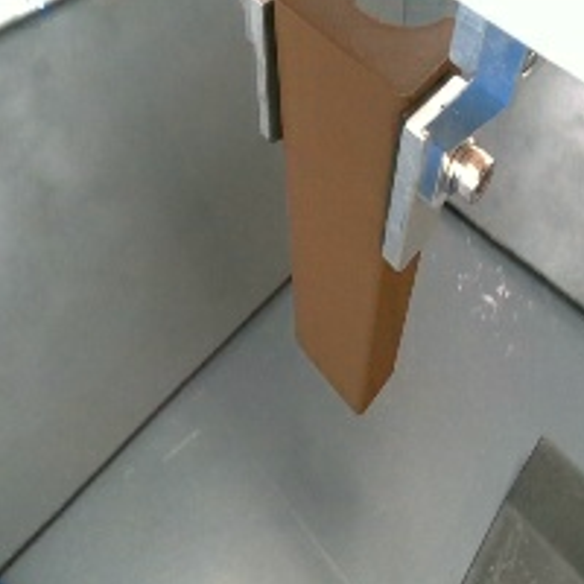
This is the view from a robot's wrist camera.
Query: I need to know if the spot at 273,404 is closer than 20 cm to the camera.
A. Yes B. No
Result: B. No
Query: What's the spatial distance between the spot at 296,448 and the spot at 164,80?
A. 15 cm B. 22 cm
Result: B. 22 cm
Query: Which one is more distant from the lens: the spot at 553,132 or the spot at 18,407?
A. the spot at 553,132 B. the spot at 18,407
Result: A. the spot at 553,132
Query: Depth of the spot at 296,448 from the viewer?
A. 33 cm B. 64 cm
Result: A. 33 cm
Query: Given the spot at 273,424 and the spot at 492,42, return the one farther from the camera.
A. the spot at 492,42 B. the spot at 273,424
Result: B. the spot at 273,424
Query: Let me know the depth of the spot at 164,80.
A. 33 cm B. 60 cm
Result: A. 33 cm
